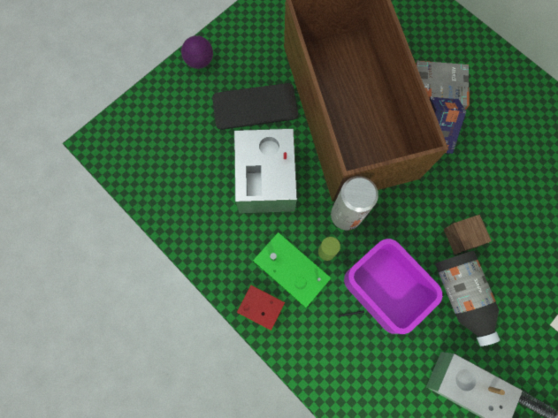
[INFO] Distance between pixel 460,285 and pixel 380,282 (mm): 121 millimetres
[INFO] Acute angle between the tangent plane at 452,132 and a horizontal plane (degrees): 51°
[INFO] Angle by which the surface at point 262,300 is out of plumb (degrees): 90°
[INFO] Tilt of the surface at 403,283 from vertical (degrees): 90°
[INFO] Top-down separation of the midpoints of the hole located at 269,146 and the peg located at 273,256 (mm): 169 millimetres
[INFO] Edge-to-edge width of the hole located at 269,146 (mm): 33 millimetres
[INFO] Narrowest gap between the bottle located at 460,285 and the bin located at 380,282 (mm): 15 millimetres
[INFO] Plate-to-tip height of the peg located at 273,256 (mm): 22 millimetres
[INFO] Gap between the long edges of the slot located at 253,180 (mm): 24 millimetres
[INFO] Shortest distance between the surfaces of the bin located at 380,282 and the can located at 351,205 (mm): 43 millimetres
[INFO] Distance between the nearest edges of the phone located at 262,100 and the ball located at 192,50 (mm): 51 millimetres
